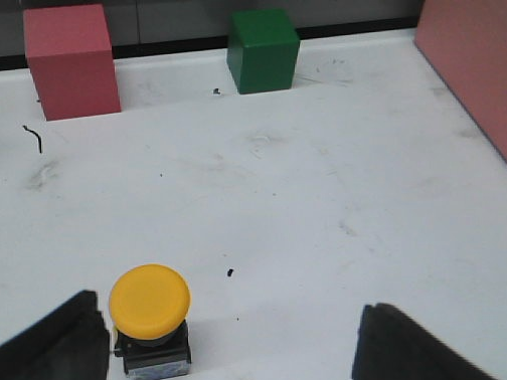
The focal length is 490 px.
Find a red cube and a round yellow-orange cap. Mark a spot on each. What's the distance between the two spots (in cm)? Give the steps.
Red cube: at (69, 55), depth ~ 35.5 cm
Round yellow-orange cap: at (150, 301), depth ~ 22.6 cm
Offset across the image ~ 17.4 cm
Depth offset = 35.5 - 22.6 = 12.9 cm
Total distance = sqrt(offset across the image**2 + depth offset**2) = sqrt(17.4**2 + 12.9**2) = 21.7 cm
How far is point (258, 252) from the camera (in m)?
0.34
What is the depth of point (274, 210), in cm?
36.1
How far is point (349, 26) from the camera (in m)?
0.50
